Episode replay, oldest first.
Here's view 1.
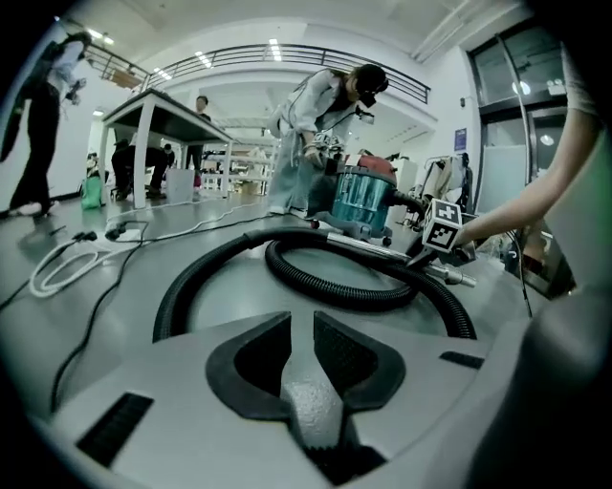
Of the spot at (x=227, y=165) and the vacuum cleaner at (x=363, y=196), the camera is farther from the spot at (x=227, y=165).
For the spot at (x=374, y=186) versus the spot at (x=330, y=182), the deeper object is the spot at (x=330, y=182).
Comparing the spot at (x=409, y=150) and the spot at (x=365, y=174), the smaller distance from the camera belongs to the spot at (x=365, y=174).
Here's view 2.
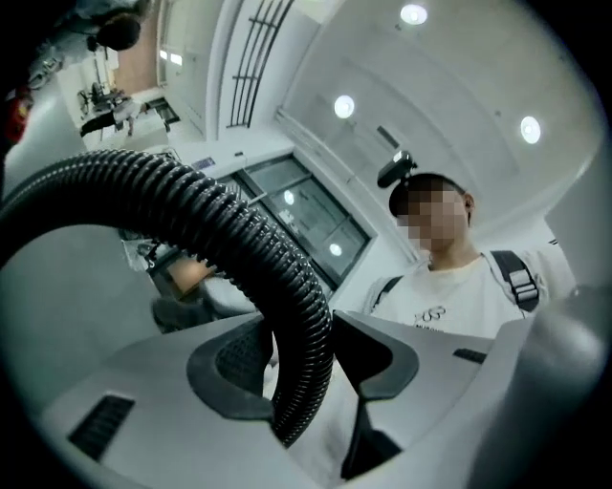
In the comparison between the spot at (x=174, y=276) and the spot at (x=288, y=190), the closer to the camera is the spot at (x=174, y=276).
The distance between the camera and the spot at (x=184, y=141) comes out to 233.0 cm.
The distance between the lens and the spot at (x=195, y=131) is 254.1 cm.
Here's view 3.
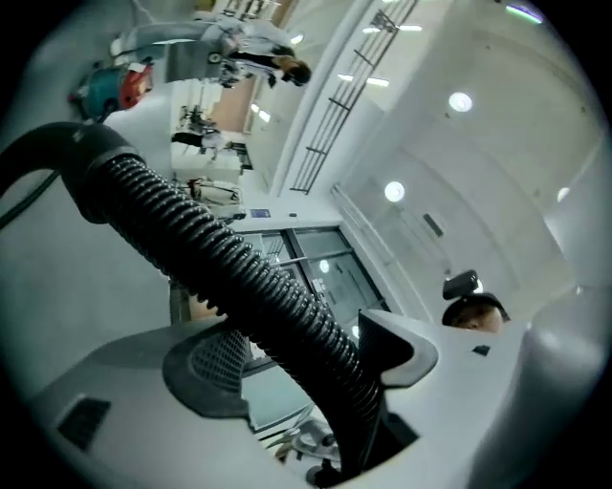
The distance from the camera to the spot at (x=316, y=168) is 379.2 cm.
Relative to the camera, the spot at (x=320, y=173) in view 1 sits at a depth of 78.3 cm.
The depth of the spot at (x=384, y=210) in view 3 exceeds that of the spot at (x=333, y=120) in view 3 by 94.9 cm.
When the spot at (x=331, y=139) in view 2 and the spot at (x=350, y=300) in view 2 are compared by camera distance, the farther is the spot at (x=331, y=139) in view 2.
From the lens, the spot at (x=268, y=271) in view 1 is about 32.7 cm away.
